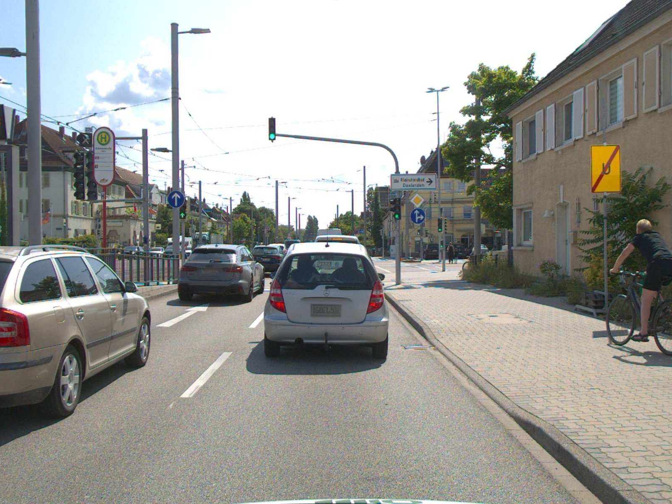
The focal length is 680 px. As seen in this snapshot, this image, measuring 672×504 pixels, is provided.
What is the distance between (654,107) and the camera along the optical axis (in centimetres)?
1511

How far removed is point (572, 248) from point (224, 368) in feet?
48.7

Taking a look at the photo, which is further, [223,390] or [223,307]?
[223,307]

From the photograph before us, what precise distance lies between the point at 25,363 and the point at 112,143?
491 inches

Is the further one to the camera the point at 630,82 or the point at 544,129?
the point at 544,129

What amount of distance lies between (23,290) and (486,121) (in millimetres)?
26087

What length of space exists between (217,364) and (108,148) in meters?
9.67

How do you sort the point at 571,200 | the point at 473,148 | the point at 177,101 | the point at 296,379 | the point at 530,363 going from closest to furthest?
the point at 296,379, the point at 530,363, the point at 571,200, the point at 177,101, the point at 473,148

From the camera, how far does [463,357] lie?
31.1 ft

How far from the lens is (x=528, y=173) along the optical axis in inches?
923

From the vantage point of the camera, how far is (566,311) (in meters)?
13.9

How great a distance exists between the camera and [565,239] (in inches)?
826

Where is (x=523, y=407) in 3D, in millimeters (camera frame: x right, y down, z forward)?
(1792, 1416, 6496)

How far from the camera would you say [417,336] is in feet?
39.2

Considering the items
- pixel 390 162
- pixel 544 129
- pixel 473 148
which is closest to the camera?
pixel 544 129

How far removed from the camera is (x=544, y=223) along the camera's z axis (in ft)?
72.6

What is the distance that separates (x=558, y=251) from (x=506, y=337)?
10752mm

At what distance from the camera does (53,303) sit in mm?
5872

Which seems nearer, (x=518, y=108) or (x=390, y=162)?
(x=518, y=108)

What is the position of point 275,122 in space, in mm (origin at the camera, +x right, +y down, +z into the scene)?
(-2326, -4751, 25932)

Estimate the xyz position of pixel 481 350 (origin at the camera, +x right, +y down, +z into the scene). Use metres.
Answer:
(2.15, 1.39, 10.04)

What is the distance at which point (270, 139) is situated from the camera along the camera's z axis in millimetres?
25872

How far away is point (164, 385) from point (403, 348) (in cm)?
424
